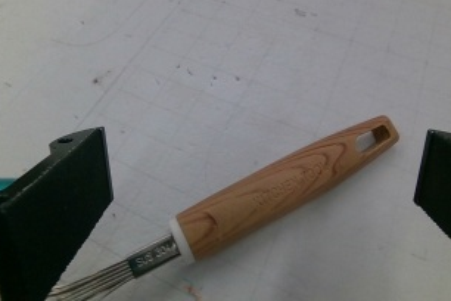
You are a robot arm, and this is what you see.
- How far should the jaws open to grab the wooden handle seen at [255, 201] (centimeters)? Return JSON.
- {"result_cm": 2.1}
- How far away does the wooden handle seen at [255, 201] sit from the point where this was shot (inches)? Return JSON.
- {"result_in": 5.3}
